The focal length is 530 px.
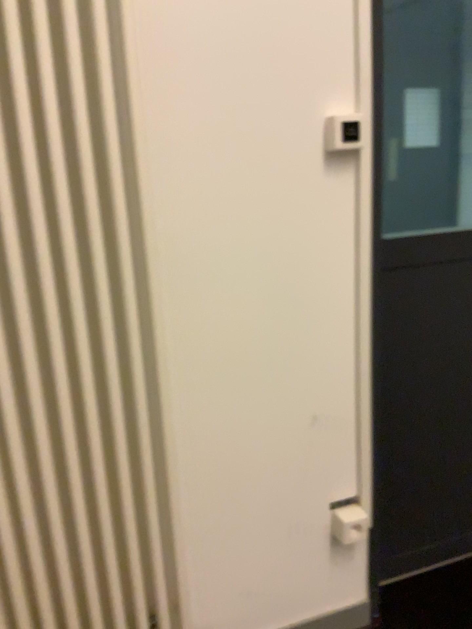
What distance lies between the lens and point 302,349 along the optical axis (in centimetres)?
124

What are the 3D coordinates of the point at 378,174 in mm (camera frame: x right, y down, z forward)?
(344, -319, 1281)

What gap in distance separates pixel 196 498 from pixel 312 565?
397 mm

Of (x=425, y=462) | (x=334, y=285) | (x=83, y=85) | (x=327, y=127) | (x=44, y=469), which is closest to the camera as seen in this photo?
(x=83, y=85)

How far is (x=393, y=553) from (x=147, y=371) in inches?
41.2

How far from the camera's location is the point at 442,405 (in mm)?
1538

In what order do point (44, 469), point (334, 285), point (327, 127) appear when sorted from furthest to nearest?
1. point (334, 285)
2. point (327, 127)
3. point (44, 469)

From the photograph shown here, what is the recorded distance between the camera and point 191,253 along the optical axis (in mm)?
1108

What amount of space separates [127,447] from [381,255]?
29.7 inches

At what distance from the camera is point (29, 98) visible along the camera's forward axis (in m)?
0.90

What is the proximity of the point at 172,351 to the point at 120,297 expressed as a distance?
0.18 metres

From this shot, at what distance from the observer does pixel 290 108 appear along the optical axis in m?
1.11

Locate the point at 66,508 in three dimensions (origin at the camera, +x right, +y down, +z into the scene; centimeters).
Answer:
(-34, 41, 108)

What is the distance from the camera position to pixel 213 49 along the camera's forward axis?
104 cm

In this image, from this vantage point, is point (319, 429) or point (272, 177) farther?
point (319, 429)

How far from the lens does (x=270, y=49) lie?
1074mm

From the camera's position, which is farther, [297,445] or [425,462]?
[425,462]

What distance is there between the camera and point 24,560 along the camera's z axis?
42.5 inches

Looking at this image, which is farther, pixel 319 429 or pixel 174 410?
pixel 319 429

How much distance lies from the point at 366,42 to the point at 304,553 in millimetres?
1216

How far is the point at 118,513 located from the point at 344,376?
599 millimetres

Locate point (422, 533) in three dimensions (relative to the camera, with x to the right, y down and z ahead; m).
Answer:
(0.57, 0.69, 1.63)

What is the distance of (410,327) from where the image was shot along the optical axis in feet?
4.81
